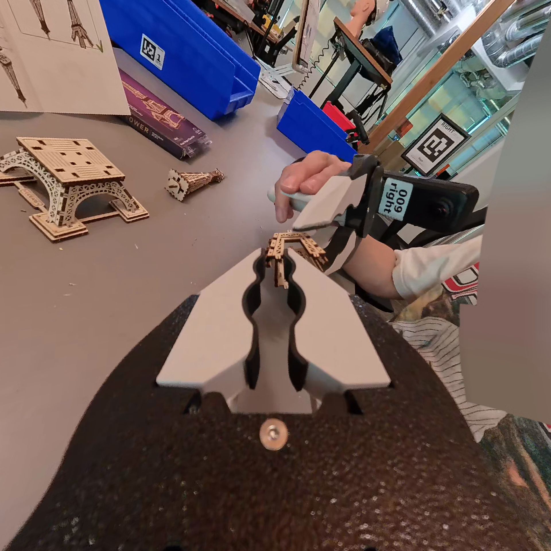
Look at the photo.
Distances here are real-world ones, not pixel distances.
Question: What's the straight distance from the point at x=440, y=240 over to the point at x=427, y=234? Use a full sentence.
Answer: The point at x=427, y=234 lies at a distance from the point at x=440, y=240 of about 2418 mm.

Question: If you measured straight from the point at x=71, y=172 to the point at x=436, y=131 with a ruler, what would you get? Use a full sentence.
Answer: A string stretched from the point at x=71, y=172 to the point at x=436, y=131 would measure 2036 mm.

Question: Estimate the real-world distance between the point at x=348, y=256 and the point at x=156, y=118. Use a full sentence.
Answer: The segment joining the point at x=348, y=256 and the point at x=156, y=118 has a length of 319 mm.

Question: The point at x=427, y=234 is how far from the camera? Use a full sentence.
Answer: From the look of it, the point at x=427, y=234 is 1279 mm from the camera.

Question: Is the point at x=156, y=118 located more distant from the camera compared to the point at x=71, y=172? Reply YES or NO.
Answer: YES

Question: distance from camera to the point at x=436, y=131? Use a full sentence.
Answer: The point at x=436, y=131 sits 1540 mm from the camera.

Question: Find the depth of the point at x=348, y=256. Use a full sentence.
Answer: Seen from the camera, the point at x=348, y=256 lies at a depth of 233 mm.

